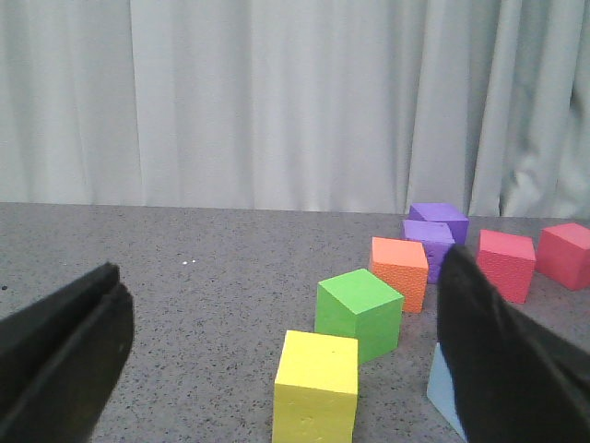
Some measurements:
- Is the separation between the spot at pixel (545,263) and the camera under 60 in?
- Yes
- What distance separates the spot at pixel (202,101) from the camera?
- 27.9 in
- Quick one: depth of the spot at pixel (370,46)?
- 27.0 in
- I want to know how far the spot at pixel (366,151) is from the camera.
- 29.1 in
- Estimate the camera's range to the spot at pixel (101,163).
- 29.1 in
